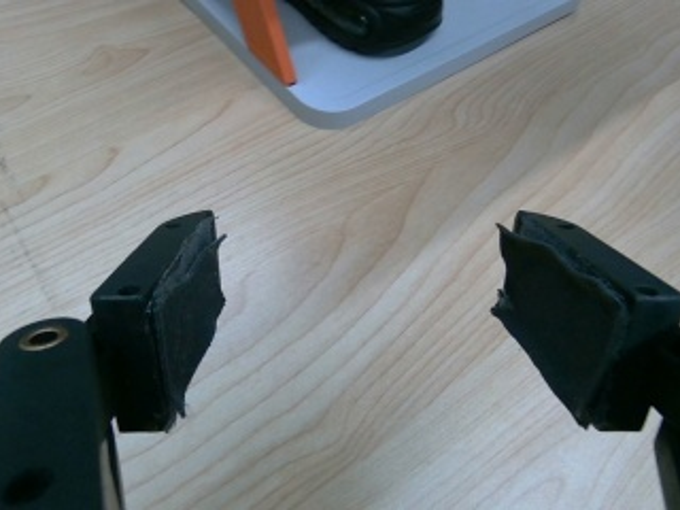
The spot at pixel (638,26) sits 327 millimeters from the camera.
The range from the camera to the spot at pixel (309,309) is 190 millimeters.
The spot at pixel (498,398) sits 179 millimeters from the camera.
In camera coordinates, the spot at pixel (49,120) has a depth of 229 millimeters.
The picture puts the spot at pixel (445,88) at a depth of 271 millimeters.
